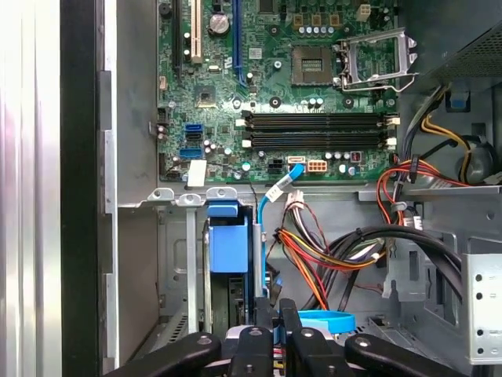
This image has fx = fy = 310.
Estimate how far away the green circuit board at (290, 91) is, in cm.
31.9
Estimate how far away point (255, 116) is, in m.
0.312
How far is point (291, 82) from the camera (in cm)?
31.8
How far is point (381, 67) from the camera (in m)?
0.318
